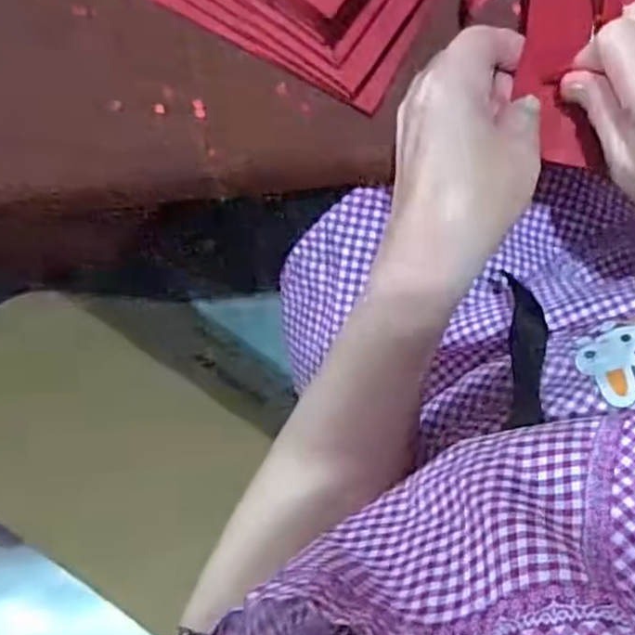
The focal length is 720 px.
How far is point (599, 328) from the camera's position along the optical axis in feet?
1.15

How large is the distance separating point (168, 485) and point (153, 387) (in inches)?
3.46

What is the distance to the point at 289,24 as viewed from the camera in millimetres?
366

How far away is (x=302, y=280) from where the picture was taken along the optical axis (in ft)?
1.46

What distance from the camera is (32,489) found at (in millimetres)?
611

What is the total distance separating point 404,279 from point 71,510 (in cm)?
43.0

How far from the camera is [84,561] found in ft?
2.09

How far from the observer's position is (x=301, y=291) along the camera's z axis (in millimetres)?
446

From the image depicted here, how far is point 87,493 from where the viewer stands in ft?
2.11

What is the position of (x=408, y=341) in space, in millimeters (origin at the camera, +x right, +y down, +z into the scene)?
(42, 10, 316)

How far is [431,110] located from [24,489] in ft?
1.49

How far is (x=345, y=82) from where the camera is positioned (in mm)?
369

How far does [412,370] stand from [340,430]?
4.1cm

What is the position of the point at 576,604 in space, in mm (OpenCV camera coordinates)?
(72, 80, 187)

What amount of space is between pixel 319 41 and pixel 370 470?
20.5 centimetres

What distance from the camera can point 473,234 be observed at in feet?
0.99

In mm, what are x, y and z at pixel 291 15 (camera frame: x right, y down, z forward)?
(-7, -145, 360)
